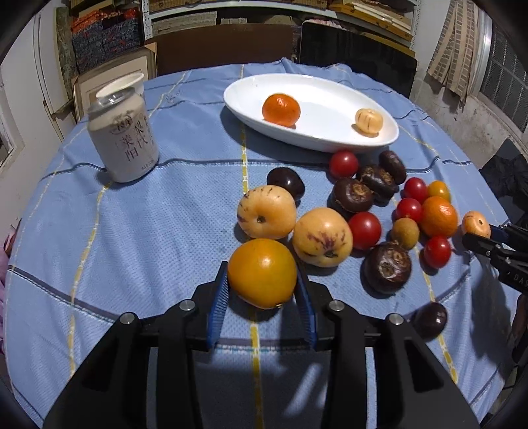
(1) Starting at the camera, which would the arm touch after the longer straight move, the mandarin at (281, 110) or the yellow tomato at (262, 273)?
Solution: The mandarin.
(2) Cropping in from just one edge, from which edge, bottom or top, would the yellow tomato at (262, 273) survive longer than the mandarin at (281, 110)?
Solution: Top.
